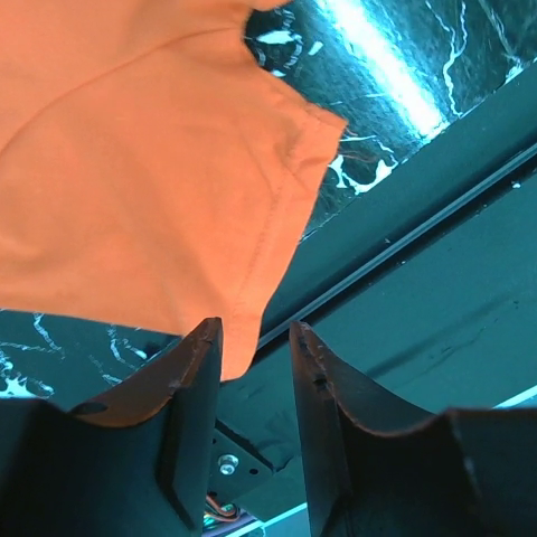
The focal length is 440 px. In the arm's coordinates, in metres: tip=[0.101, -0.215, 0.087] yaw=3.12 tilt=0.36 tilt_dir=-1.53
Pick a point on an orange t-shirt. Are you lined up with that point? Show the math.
Orange t-shirt: pixel (109, 168)
Going straight down, the gripper lands at: (261, 235)
Error right in the picture ≈ -0.073 m
Error up in the picture ≈ 0.031 m
Picture right, in the arm's axes = (cos(yaw), sin(yaw)) = (cos(3.12), sin(3.12)) = (-1.000, 0.022)
Picture up, in the arm's axes = (-sin(yaw), cos(yaw)) = (-0.022, -1.000)
Move = error right * picture right + error up * picture up = -0.073 * (-1.000, 0.022) + 0.031 * (-0.022, -1.000) = (0.072, -0.033) m
Target = tip + move = (0.101, -0.215) + (0.072, -0.033) = (0.173, -0.248) m
Distance to move = sqrt(0.072^2 + (-0.033)^2) = 0.079 m
Lined up (within 0.02 m)? 0.079 >= 0.02, so no
